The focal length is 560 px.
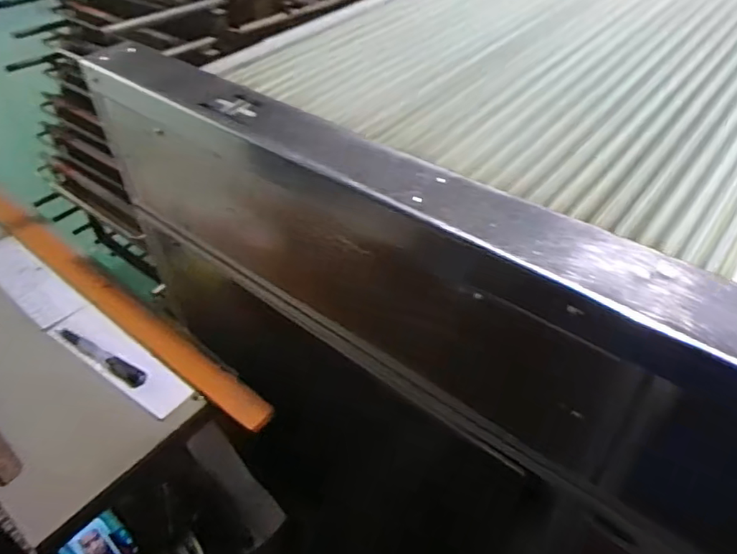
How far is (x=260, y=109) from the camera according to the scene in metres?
0.484

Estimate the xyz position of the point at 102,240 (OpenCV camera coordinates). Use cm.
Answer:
(-52.3, -7.1, 110.5)

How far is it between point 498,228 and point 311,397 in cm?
53.3

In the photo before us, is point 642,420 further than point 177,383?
No

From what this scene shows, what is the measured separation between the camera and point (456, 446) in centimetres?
91.1

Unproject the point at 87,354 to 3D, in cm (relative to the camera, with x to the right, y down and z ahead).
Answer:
(-30.0, 8.2, 60.2)

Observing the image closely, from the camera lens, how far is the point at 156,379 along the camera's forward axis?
1.894 feet

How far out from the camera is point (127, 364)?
58.9 cm

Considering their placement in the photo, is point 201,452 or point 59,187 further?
point 59,187

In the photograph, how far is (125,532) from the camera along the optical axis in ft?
2.136

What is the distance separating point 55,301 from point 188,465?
255mm

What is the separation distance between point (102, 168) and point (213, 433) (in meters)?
0.541

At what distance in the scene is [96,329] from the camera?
2.026 feet

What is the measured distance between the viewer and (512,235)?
360 millimetres

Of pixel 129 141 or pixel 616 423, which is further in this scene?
pixel 129 141

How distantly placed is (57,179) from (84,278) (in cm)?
38.6

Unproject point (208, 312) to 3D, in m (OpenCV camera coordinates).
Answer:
(-0.217, 0.048, 0.760)

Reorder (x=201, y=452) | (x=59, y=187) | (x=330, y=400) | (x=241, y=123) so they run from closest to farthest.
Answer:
1. (x=241, y=123)
2. (x=201, y=452)
3. (x=330, y=400)
4. (x=59, y=187)

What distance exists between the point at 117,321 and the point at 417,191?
401 mm

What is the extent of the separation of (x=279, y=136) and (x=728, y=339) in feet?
1.099

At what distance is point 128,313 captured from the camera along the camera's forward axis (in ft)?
2.082

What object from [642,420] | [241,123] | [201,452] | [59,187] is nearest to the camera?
[642,420]

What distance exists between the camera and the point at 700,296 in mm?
314
